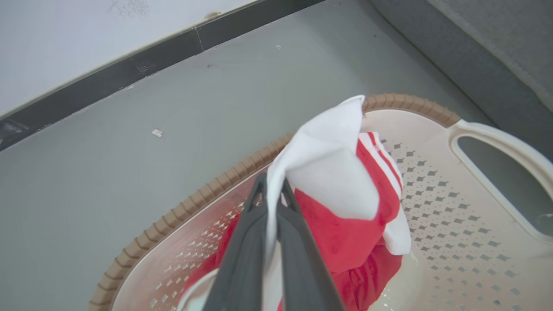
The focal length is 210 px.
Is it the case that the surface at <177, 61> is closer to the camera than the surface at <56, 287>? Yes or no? no
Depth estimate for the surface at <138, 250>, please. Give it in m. roughly 0.118 metres
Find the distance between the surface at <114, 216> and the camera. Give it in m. roughly 0.252 metres
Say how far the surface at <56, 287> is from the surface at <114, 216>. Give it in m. roughly 0.096 metres
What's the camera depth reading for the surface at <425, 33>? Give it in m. roughly 0.262 metres
